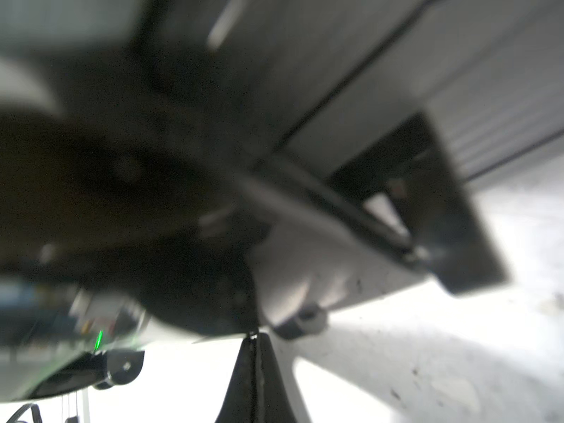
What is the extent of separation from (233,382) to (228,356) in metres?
0.056

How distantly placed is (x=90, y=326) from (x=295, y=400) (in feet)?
0.213

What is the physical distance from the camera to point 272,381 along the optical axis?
70 millimetres

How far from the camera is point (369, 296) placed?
8.7 cm

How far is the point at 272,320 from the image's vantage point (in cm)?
9.1

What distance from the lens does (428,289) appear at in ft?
0.250

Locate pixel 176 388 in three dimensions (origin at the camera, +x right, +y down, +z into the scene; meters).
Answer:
(-0.066, 0.102, 0.141)

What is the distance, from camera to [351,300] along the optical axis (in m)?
0.088

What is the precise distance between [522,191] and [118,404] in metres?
0.282

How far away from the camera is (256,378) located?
0.231 feet

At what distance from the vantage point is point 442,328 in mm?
71

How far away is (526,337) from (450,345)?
0.61 inches

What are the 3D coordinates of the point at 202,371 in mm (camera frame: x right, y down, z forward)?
(-45, 84, 130)

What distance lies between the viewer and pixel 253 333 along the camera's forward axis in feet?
0.305

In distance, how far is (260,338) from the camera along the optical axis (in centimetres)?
8.8

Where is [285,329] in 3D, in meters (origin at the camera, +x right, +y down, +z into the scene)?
(0.001, 0.047, 0.102)
